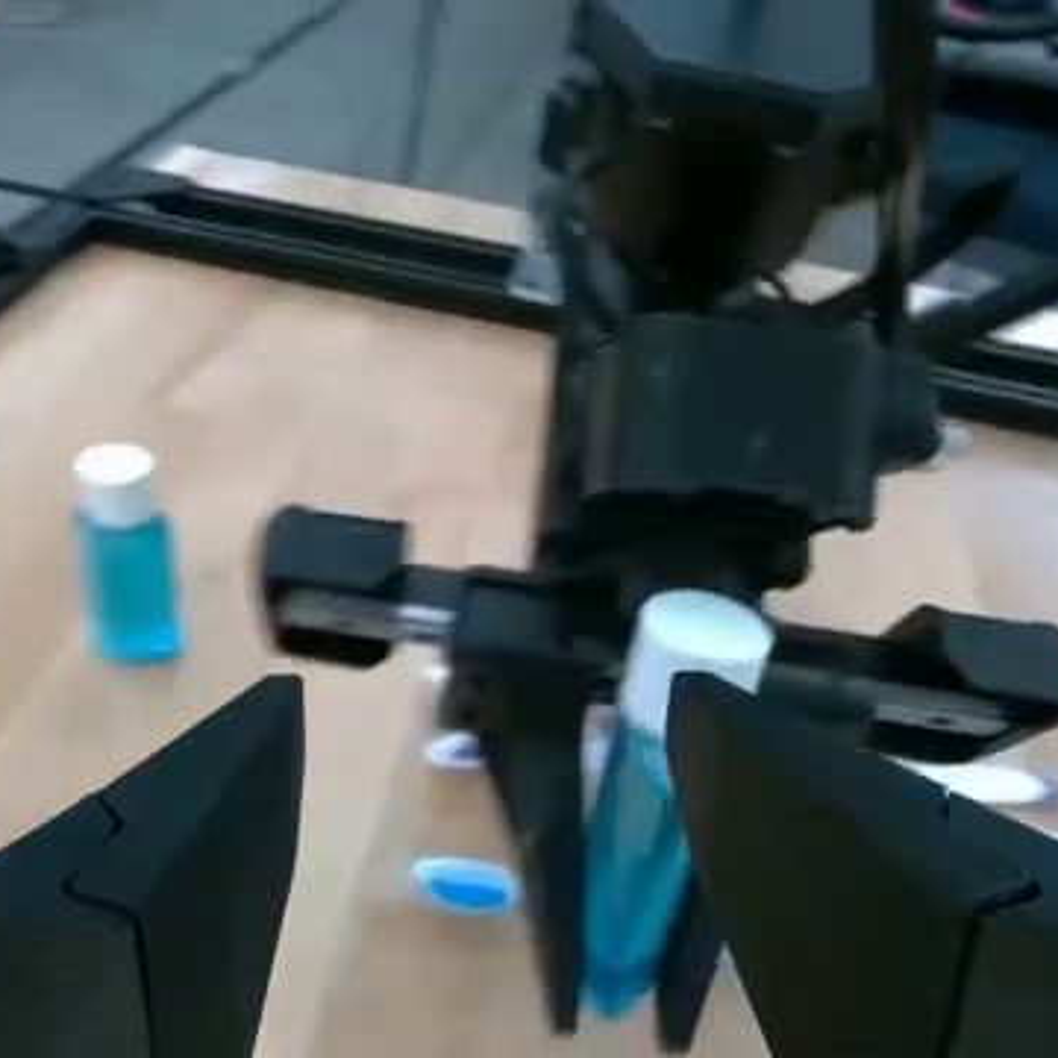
Looking from the camera, where would a wedge on the white cap at (x=700, y=633) stop it from drifting sideways into the blue bottle at (x=127, y=542), right or left?
=> Left.
Suppose the right side of the image were blacked out. Would the blue bottle at (x=127, y=542) be hidden?
=> No.
Moving the blue bottle at (x=127, y=542) and the white cap at (x=700, y=633) only sideways so that one eclipses the other as seen from the camera, which gets eclipsed, the white cap at (x=700, y=633) or the blue bottle at (x=127, y=542)?
=> The blue bottle.
Suppose two copies of the white cap at (x=700, y=633) slid sideways at the same speed in opposite directions. Which way, left or right, is the one that exits the photo last going?
=> Left.
